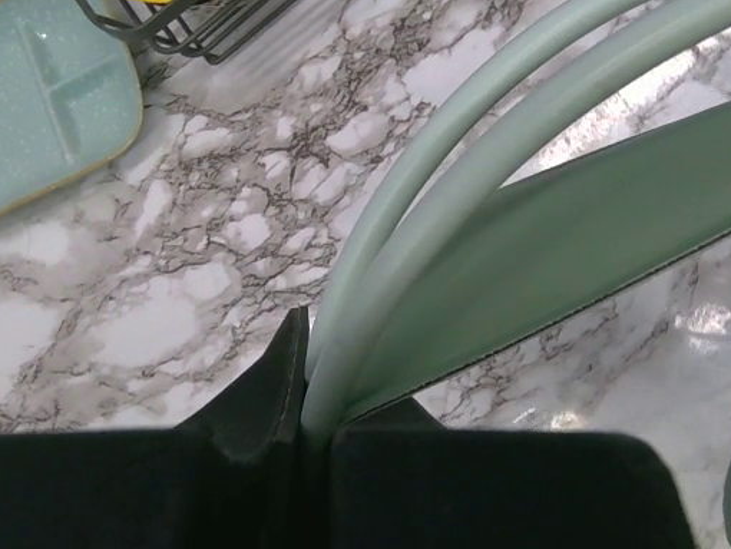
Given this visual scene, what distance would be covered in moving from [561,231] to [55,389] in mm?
398

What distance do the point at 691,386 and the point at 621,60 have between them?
0.988 ft

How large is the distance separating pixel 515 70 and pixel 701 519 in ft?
1.067

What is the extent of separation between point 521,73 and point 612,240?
0.028m

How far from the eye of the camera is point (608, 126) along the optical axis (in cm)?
31.9

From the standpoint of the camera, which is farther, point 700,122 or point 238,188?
point 238,188

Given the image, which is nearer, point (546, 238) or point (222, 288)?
point (546, 238)

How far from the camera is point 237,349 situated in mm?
361

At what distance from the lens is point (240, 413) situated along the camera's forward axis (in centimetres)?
7.7

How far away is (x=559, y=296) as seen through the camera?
0.079 meters

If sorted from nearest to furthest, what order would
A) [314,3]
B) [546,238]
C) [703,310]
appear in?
[546,238] < [703,310] < [314,3]

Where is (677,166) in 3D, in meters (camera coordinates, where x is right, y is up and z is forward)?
(0.045, 0.016, 0.081)

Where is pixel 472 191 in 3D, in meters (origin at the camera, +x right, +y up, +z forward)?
(0.014, 0.011, 0.072)

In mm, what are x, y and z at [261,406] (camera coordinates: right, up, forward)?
(-14, -18, 78)

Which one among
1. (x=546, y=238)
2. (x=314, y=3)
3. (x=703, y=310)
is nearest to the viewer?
(x=546, y=238)

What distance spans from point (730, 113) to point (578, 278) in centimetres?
3.4

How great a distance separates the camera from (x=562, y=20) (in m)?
0.081

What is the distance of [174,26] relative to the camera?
343mm

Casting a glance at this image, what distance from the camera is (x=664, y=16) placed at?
6.6cm

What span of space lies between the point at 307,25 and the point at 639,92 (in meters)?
0.204

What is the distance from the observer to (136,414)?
374mm

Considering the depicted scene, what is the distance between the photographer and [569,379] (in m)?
0.324
